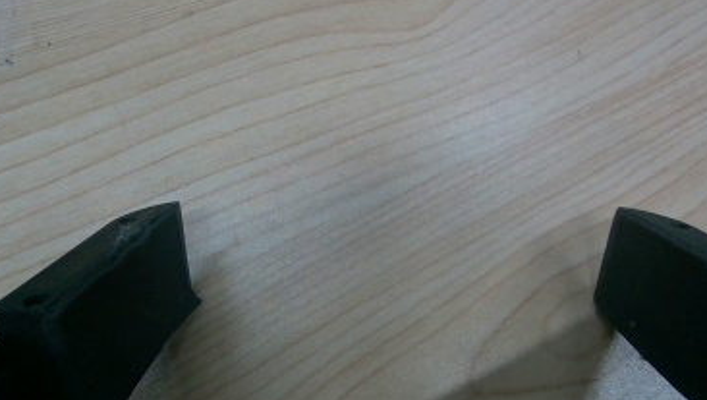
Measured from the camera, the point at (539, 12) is 14 cm away.
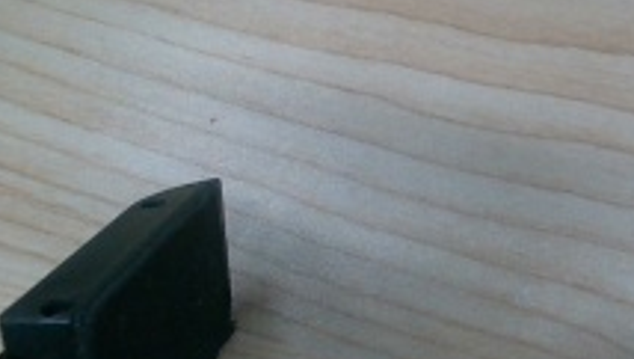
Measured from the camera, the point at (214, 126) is 12 cm away.
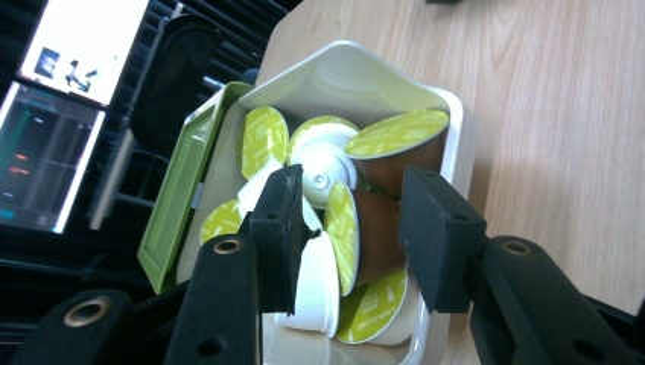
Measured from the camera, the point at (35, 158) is 151 cm away.
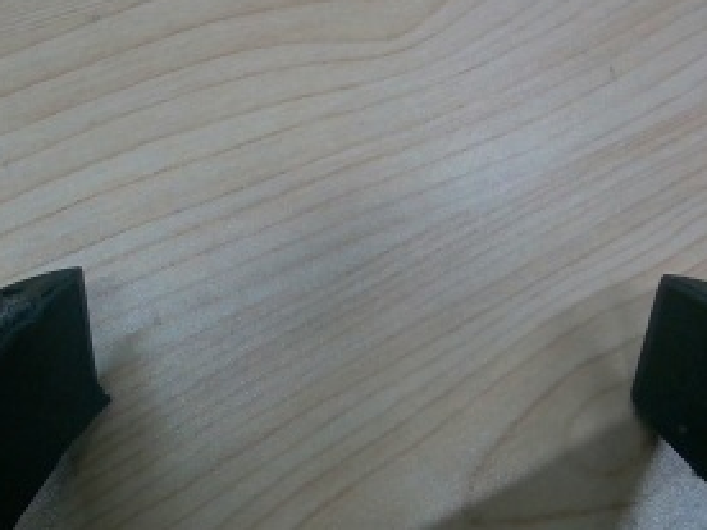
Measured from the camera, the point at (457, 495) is 9 cm away.
